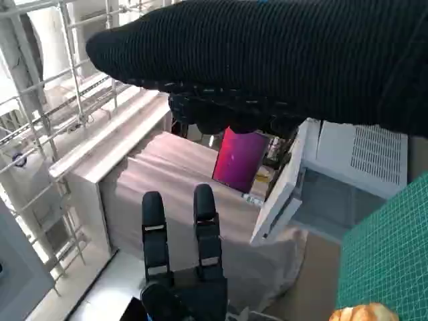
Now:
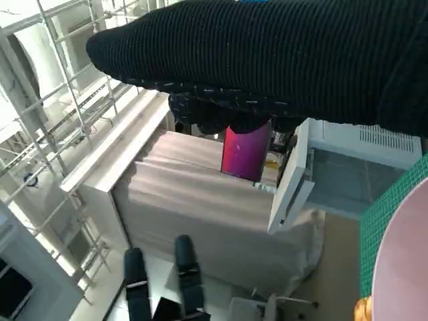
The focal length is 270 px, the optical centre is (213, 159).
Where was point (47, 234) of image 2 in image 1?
[26, 217]
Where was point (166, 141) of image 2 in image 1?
[161, 141]
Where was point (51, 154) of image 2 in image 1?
[44, 138]
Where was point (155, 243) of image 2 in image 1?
[135, 241]
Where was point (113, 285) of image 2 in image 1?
[85, 278]
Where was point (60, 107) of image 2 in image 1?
[61, 92]
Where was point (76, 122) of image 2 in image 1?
[74, 109]
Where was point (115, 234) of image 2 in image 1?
[96, 227]
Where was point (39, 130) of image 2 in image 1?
[36, 111]
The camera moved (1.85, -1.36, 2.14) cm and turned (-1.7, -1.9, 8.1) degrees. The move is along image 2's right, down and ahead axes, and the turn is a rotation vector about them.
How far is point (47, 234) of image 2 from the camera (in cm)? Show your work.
In image 1: (26, 217)
Lens distortion: small
With the camera's turn undone = (26, 217) rotated by (1.7, 1.9, -8.1) degrees = (49, 232)
Shift in x = 49 − 47 = 2 px, too small to triangulate
Depth by eye ≈ 301.4 cm
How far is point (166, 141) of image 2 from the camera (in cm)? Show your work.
In image 1: (161, 141)
Lens distortion: small
With the camera's turn undone = (161, 141) rotated by (1.7, 1.9, -8.1) degrees = (168, 140)
Shift in x = 168 − 166 = 2 px, too small to triangulate
Depth by eye ≈ 390.5 cm
